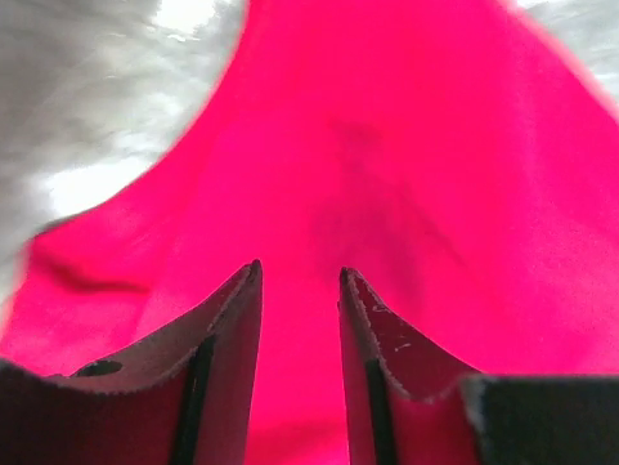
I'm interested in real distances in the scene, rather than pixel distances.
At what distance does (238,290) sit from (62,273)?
10.7 cm

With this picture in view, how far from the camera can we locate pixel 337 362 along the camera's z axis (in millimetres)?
222

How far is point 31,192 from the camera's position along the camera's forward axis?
18.2 cm

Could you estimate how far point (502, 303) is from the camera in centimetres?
22.3

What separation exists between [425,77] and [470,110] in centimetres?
2.2

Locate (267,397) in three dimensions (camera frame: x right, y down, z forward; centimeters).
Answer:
(-1.8, 7.1, 22.1)

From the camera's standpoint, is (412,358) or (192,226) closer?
(412,358)

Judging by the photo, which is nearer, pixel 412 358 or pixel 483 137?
pixel 412 358

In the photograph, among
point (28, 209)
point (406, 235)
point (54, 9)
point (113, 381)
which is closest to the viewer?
point (113, 381)

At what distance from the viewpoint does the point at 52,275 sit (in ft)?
0.633

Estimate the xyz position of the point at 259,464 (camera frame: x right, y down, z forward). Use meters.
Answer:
(-0.022, 0.101, 0.223)

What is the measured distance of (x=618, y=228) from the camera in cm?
21.6

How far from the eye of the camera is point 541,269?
0.219m

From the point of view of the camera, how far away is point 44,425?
4.0 centimetres

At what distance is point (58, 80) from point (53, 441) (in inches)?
6.26

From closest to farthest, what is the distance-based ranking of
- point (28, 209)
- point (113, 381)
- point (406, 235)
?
point (113, 381)
point (28, 209)
point (406, 235)

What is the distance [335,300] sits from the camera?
21.2cm

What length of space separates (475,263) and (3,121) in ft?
0.619

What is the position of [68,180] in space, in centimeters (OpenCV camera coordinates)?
(-8.7, -1.9, 18.2)

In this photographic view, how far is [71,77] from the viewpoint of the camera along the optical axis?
0.558 ft

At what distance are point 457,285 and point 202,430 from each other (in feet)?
0.536

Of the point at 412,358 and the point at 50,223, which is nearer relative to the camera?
the point at 412,358

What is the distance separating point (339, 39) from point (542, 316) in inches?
6.01
